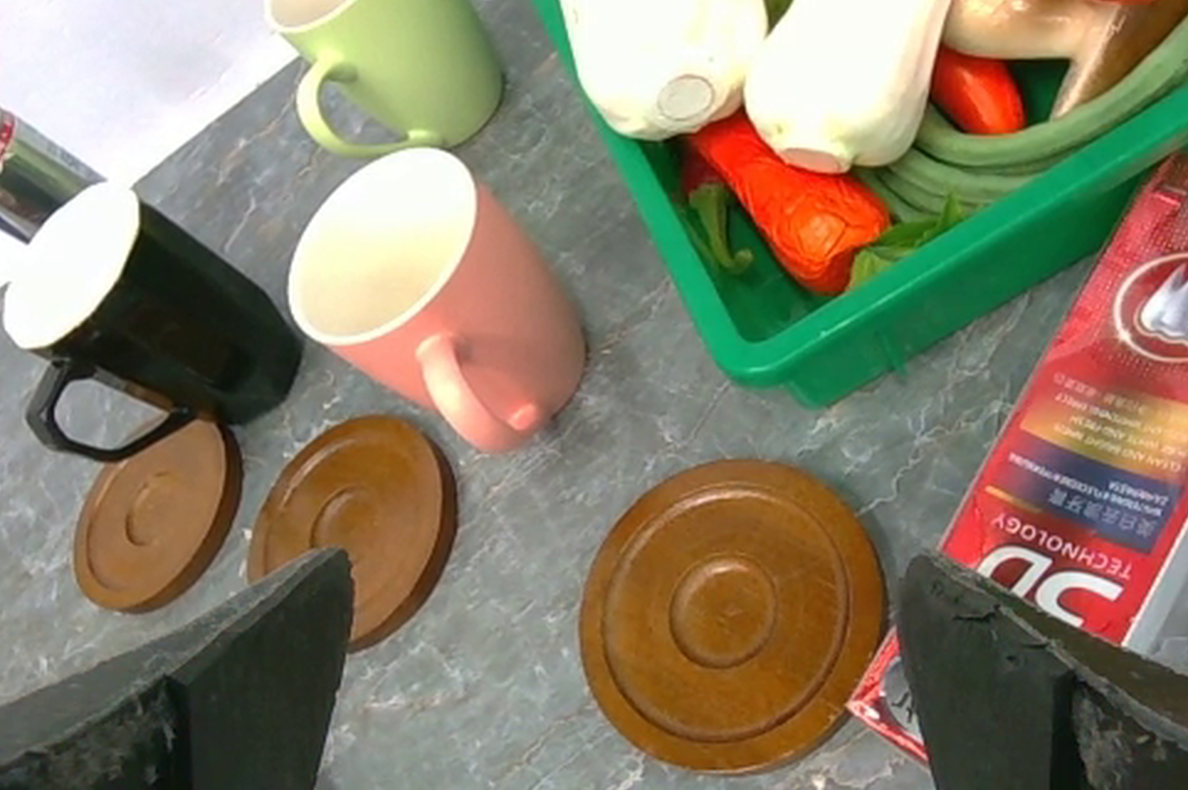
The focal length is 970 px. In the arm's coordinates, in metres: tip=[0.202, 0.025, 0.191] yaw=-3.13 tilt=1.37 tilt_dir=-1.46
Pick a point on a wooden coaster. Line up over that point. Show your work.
Wooden coaster: pixel (732, 613)
Spot straight below the gripper: (864, 733)
Error right in the picture: about -0.048 m
Error up in the picture: about 0.051 m
Picture right, in the arm's axes = (cos(yaw), sin(yaw)) = (cos(-3.13), sin(-3.13)) = (-1.000, -0.012)
Picture up, in the arm's axes = (-sin(yaw), cos(yaw)) = (0.012, -1.000)
Move = error right * picture right + error up * picture up = -0.048 * (-1.000, -0.012) + 0.051 * (0.012, -1.000) = (0.049, -0.050) m
New position = tip + move = (0.202, 0.025) + (0.049, -0.050) = (0.251, -0.025) m
Length of the move = sqrt(0.049^2 + (-0.050)^2) = 0.070 m
Already lined up (within 0.02 m)? 0.070 >= 0.02, so no
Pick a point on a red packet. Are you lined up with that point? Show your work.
Red packet: pixel (1169, 423)
Spot straight below the gripper: (864, 733)
Error right in the picture: about 0.093 m
Error up in the picture: about 0.073 m
Picture right, in the arm's axes = (cos(yaw), sin(yaw)) = (cos(-3.13), sin(-3.13)) = (-1.000, -0.012)
Picture up, in the arm's axes = (-sin(yaw), cos(yaw)) = (0.012, -1.000)
Move = error right * picture right + error up * picture up = 0.093 * (-1.000, -0.012) + 0.073 * (0.012, -1.000) = (-0.092, -0.074) m
New position = tip + move = (0.202, 0.025) + (-0.092, -0.074) = (0.110, -0.049) m
Length of the move = sqrt((-0.092)^2 + (-0.074)^2) = 0.118 m
Lined up (within 0.02 m)? 0.118 >= 0.02, so no
